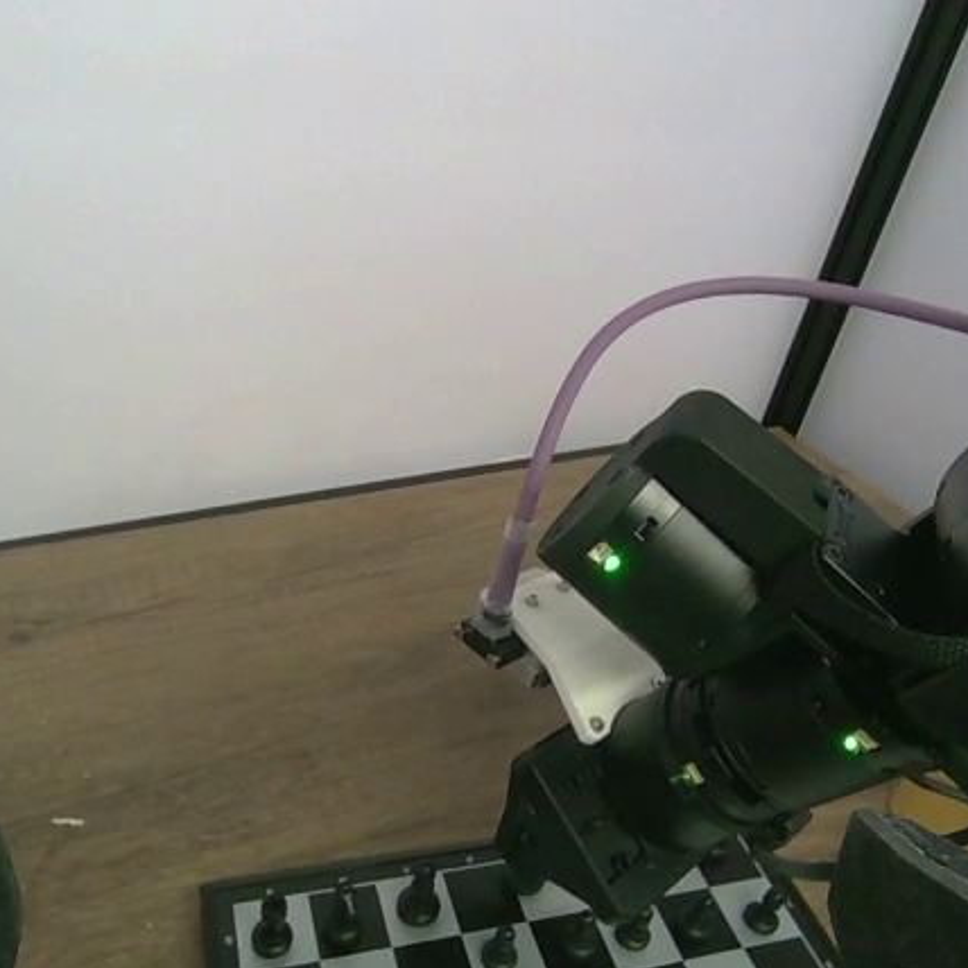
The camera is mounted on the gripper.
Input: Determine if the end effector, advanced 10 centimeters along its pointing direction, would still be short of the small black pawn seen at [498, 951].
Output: Yes.
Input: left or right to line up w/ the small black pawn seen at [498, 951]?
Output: Right.
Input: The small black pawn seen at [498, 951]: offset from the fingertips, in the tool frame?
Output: Right by 3.2 centimeters / down by 24.2 centimeters / forward by 19.8 centimeters.
